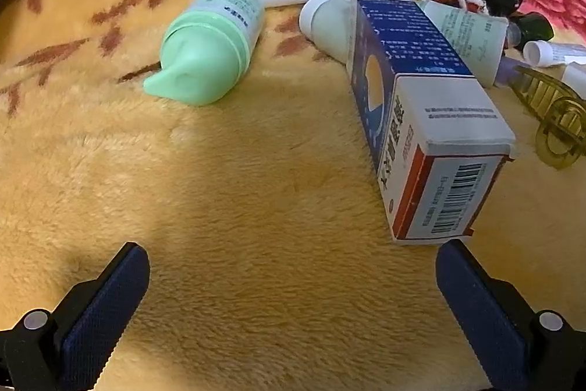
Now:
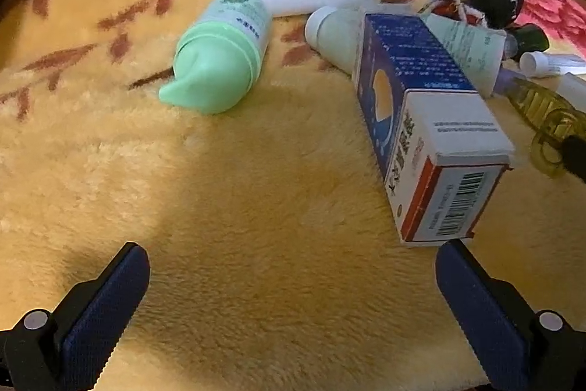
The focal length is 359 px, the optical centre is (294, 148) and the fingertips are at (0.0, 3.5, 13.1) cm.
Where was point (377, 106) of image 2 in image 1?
[369, 95]
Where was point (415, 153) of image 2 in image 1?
[405, 142]
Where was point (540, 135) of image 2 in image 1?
[545, 125]
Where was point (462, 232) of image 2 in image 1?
[459, 229]
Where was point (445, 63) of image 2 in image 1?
[440, 47]
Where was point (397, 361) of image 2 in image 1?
[388, 365]
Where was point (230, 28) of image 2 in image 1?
[218, 17]
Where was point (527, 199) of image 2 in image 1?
[530, 193]
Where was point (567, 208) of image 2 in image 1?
[572, 203]
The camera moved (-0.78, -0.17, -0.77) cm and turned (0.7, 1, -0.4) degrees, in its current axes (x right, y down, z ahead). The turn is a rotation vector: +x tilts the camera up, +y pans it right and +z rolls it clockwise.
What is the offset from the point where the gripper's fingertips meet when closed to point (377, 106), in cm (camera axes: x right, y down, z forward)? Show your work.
Match in image 1: (369, 95)
Lens distortion: small
Corrected for the turn = (369, 95) rotated by (-0.7, -1, 0.4) degrees = (363, 100)
Shift in x = 363 − 377 = -14 px
Pixels from centre = 363 − 294 = 69 px
Depth = (focal length × move right − pixels from centre × move ahead) / shift = (359 × (-0.78) − 69 × (-0.77)) / (-14) = (-280.02 − (-53.13)) / (-14) = -226.89 / (-14) = 16.2 cm
Right of the camera = (x − centre x) × depth / focal length = (377 − 294) × 16.2 / 359 = 3.7 cm
Down from the camera = (y − centre y) × depth / focal length = (106 − 148) × 16.2 / 359 = -1.9 cm
From the fingertips = (right, down, depth) − fingertips = (3.7, -1.9, 16.2) − (0.0, 3.5, 13.1) = (3.7, -5.4, 3.1) cm
Between the fingers? no
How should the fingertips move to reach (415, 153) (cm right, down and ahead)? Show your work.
Match in image 1: (405, 142)
Lens distortion: small
Corrected for the turn = (405, 142) rotated by (-0.7, -1, 0.4) degrees = (398, 147)
Shift in x = 398 − 415 = -17 px
Pixels from centre = 398 − 294 = 104 px
Depth = (focal length × move right − pixels from centre × move ahead) / shift = (359 × (-0.78) − 104 × (-0.77)) / (-17) = (-280.02 − (-80.08)) / (-17) = -199.94 / (-17) = 11.8 cm
Right of the camera = (x − centre x) × depth / focal length = (415 − 294) × 11.8 / 359 = 4.0 cm
Down from the camera = (y − centre y) × depth / focal length = (153 − 148) × 11.8 / 359 = 0.2 cm
From the fingertips = (right, down, depth) − fingertips = (4.0, 0.2, 11.8) − (0.0, 3.5, 13.1) = (4.0, -3.3, -1.3) cm
Between the fingers? no
